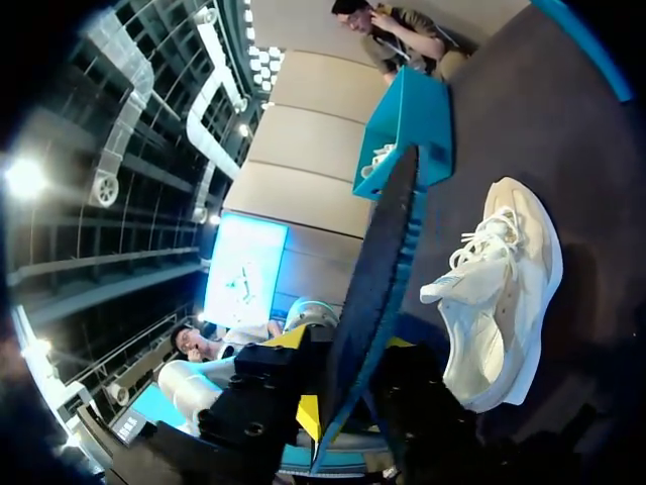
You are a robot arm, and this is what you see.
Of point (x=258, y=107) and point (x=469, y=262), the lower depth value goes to point (x=469, y=262).
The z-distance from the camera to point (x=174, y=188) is 409 centimeters.
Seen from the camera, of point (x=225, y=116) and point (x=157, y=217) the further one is point (x=225, y=116).
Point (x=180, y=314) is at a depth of 488 centimeters.
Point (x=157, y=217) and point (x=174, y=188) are 87 centimeters apart.
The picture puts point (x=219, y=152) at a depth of 470 centimeters.
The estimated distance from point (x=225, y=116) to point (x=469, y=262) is 672 centimeters.
